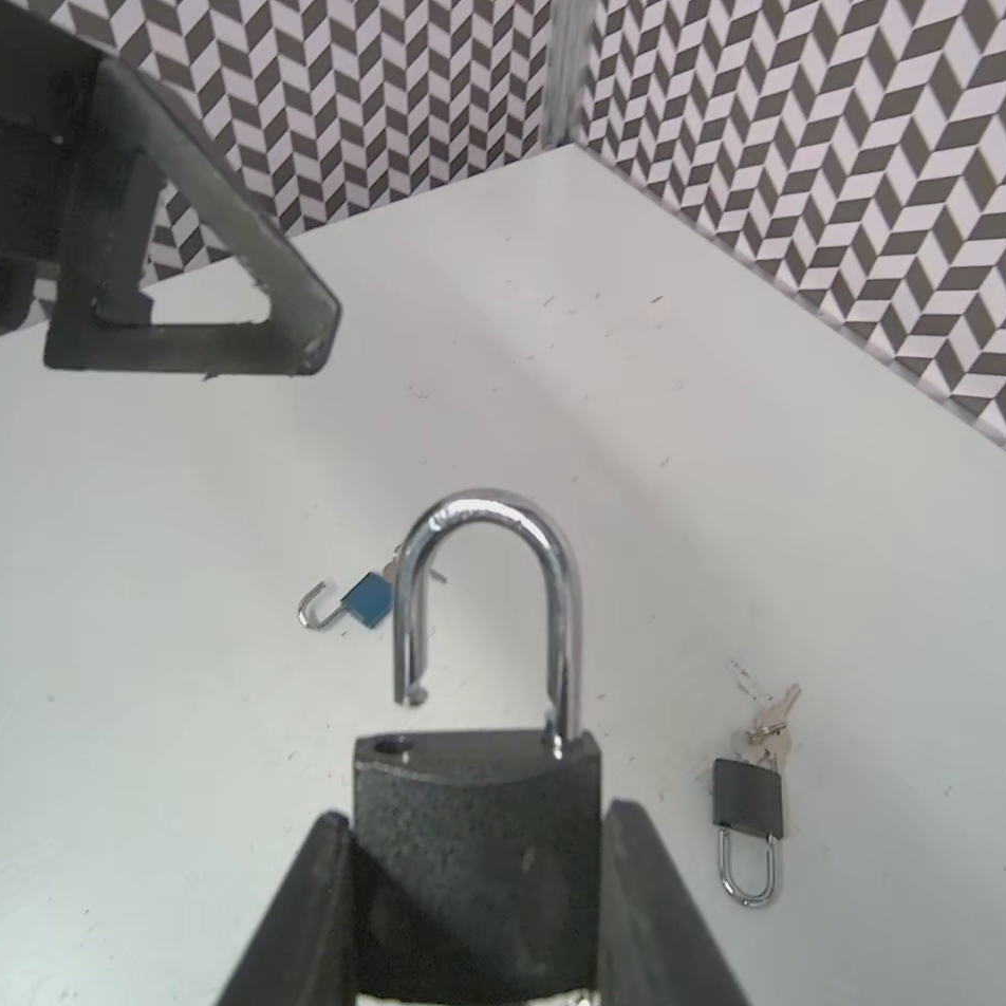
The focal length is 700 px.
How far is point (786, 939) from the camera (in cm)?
31.5
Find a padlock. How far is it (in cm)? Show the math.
Pixel: (480, 807)
Edges: (355, 748), (598, 748)
Span in the image = 598 - 355 = 243 px
Actual span: about 3.1 cm
Depth = focal length * actual span / span in the image = 700 * 3.1 / 243 = 8.9 cm
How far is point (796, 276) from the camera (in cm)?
63.1
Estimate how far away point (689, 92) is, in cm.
66.1
